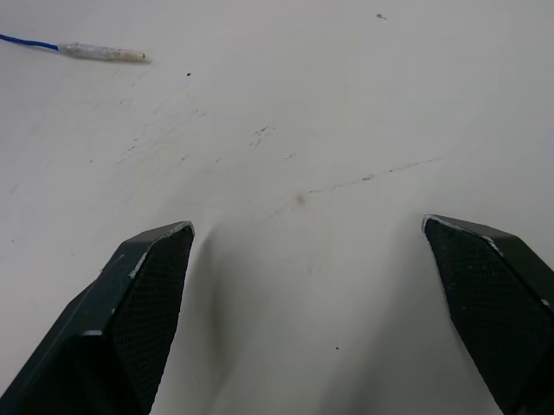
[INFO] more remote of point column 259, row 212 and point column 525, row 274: Point column 259, row 212
